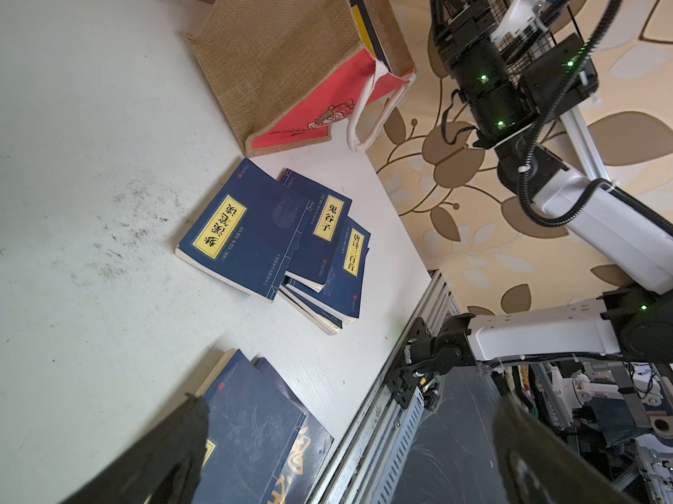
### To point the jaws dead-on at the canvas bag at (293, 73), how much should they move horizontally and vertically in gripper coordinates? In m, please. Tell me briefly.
Move the gripper 0.077m left and 0.112m up.

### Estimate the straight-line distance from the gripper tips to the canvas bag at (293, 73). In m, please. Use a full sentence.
The separation between the fingertips and the canvas bag at (293, 73) measures 0.405m.

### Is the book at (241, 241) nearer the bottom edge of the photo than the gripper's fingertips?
No.

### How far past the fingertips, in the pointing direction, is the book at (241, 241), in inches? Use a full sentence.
Projected onto the approach axis, the distance from the fingertips to the book at (241, 241) comes to 11.2in.

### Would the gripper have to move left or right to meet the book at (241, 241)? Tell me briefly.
The book at (241, 241) is positioned to the gripper's left.

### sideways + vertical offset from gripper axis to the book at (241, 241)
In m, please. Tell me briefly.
Move 0.145m left and 0.076m down.

